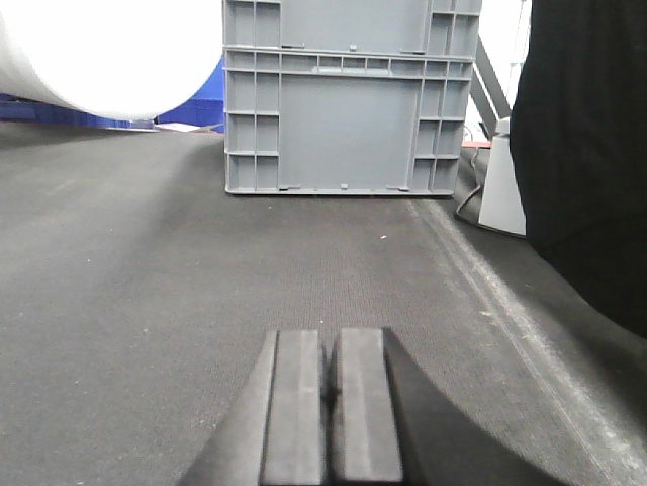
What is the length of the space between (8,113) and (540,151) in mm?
1405

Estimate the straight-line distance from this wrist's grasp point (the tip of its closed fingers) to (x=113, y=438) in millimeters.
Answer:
264

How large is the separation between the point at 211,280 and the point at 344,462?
489 mm

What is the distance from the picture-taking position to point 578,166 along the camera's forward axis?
0.40 meters

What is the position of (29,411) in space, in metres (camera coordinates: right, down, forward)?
(-0.198, 0.126, 0.341)

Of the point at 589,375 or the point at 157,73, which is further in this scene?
the point at 157,73

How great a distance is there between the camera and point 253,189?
0.83 meters

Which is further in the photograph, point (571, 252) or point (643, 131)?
point (571, 252)

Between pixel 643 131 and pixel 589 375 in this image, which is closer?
pixel 643 131

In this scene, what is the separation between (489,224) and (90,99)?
36.70 inches

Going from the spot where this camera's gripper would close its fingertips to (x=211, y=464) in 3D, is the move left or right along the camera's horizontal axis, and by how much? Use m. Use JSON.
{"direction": "left", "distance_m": 0.018}

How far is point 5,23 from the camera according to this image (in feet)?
3.35

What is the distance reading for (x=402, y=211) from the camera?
0.81 m

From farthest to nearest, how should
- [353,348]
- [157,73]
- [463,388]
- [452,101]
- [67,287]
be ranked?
[157,73]
[452,101]
[67,287]
[463,388]
[353,348]

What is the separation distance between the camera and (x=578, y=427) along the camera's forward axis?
13.69 inches

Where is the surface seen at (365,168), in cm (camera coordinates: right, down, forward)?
(7.2, -9.8, 84.8)

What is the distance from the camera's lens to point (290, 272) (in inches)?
22.43

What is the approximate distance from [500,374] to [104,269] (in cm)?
41.7

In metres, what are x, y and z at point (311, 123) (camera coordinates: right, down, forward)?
(-0.018, -0.168, 0.817)

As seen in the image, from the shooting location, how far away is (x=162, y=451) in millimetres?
314

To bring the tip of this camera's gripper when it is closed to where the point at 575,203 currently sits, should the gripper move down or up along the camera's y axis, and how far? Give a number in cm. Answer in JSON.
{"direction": "up", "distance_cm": 4.9}

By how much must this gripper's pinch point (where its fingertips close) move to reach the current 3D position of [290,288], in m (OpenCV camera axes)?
(-0.035, 0.036, 0.415)

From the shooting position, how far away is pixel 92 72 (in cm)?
113.9

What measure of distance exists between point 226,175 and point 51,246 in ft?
0.97

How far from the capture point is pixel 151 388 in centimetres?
37.1

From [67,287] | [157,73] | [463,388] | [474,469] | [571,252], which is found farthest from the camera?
[157,73]

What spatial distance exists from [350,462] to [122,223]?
2.247 ft
